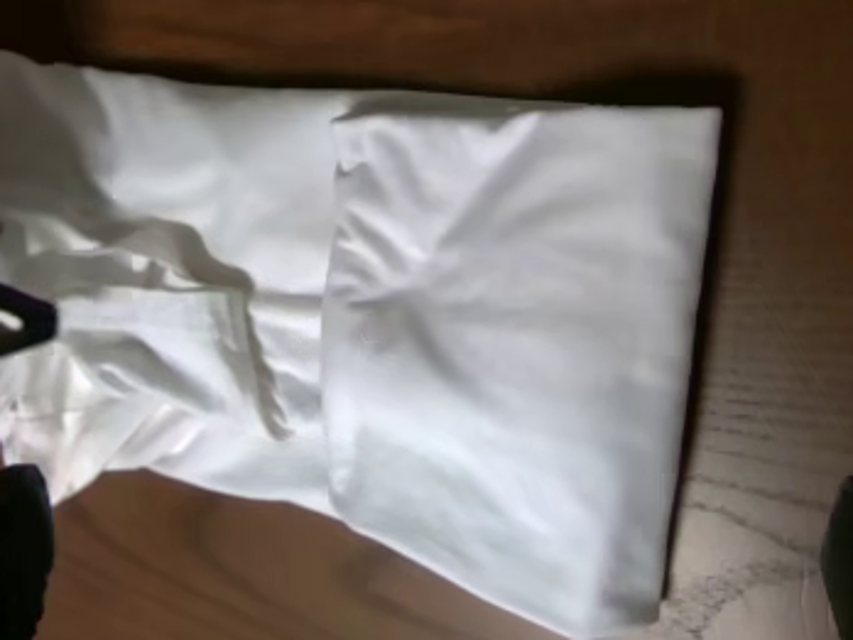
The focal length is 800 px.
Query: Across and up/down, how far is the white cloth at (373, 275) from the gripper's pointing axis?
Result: Left: 2.6 centimeters, then down: 6.7 centimeters
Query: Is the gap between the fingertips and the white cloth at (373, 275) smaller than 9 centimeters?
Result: Nope
